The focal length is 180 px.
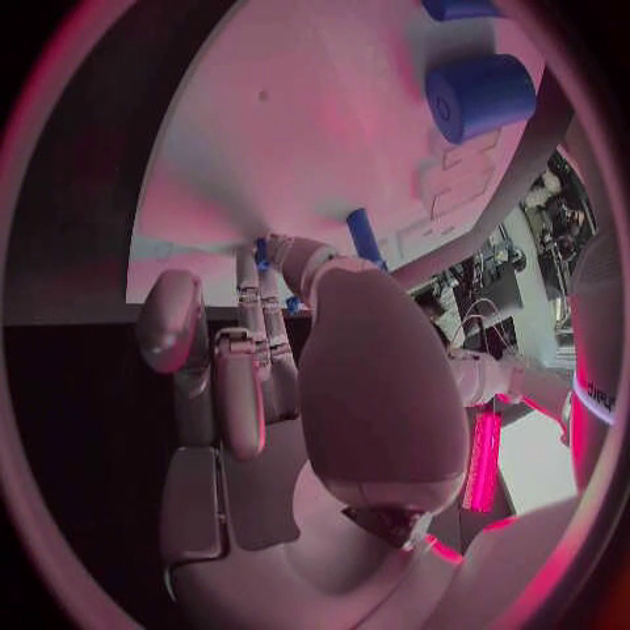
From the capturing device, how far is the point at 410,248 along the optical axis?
0.799 feet

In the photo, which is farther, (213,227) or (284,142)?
(213,227)

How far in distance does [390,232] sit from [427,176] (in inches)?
3.03

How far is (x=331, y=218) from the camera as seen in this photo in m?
0.131

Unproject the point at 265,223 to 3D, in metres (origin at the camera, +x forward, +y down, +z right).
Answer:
(0.112, -0.049, -0.030)

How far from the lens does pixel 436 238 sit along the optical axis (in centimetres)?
23.2

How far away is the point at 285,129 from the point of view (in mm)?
64

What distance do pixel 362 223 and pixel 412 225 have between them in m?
0.108

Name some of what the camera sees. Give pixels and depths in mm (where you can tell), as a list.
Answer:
- cylinder (479, 96)
- peg (365, 235): 116 mm

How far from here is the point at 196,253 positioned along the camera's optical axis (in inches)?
4.26

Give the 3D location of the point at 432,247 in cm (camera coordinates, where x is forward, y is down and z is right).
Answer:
(27.9, -10.2, 23.3)

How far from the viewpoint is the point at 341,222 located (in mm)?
139

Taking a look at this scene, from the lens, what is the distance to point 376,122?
0.070 metres

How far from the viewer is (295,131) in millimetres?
66

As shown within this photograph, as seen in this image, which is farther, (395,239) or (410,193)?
(395,239)

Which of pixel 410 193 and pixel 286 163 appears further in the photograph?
pixel 410 193

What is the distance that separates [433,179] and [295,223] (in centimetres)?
11.7

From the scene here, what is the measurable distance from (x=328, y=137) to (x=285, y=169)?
0.027 m
